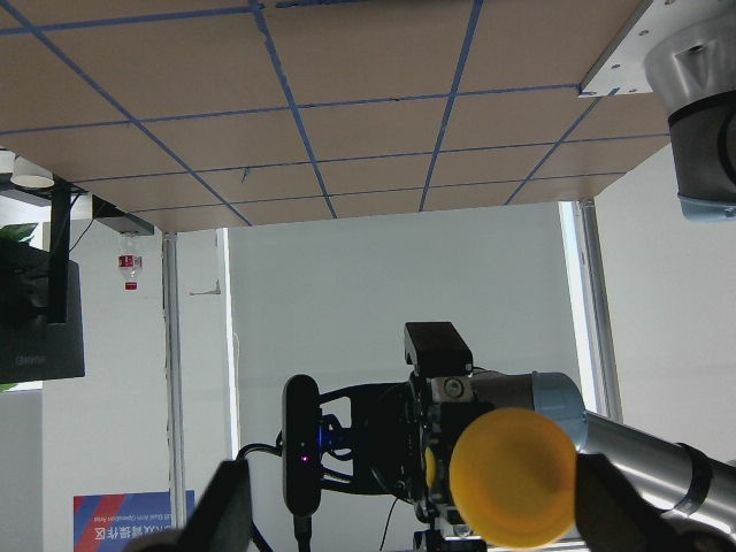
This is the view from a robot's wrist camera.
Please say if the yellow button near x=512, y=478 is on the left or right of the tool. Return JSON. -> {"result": "right"}
